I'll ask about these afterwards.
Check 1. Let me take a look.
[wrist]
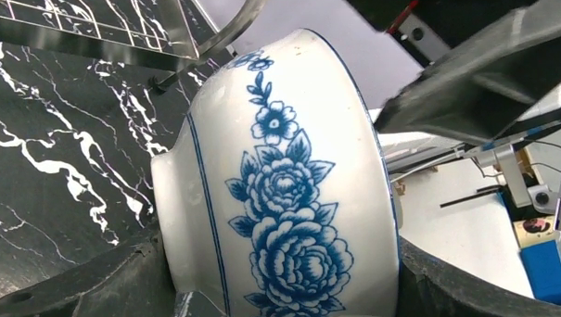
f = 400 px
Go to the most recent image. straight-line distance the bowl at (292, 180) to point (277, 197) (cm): 0.6
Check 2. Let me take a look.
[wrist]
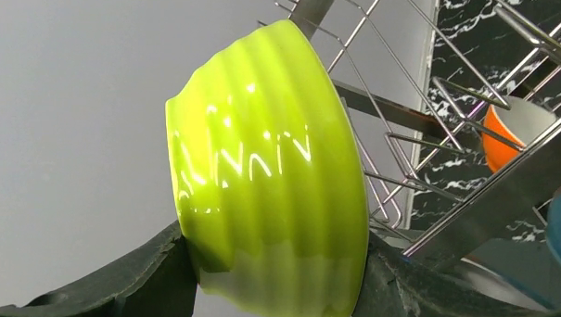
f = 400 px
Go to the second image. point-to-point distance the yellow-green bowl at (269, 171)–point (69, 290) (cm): 5.3
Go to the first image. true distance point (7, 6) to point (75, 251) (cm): 22.7
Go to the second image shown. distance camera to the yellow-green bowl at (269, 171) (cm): 10.5
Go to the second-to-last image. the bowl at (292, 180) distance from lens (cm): 9.8
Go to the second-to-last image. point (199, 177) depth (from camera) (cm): 10.9
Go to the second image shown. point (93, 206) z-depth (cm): 48.2
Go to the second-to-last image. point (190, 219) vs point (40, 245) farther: point (40, 245)
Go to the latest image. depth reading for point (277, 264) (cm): 11.2
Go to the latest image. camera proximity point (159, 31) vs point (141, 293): point (141, 293)
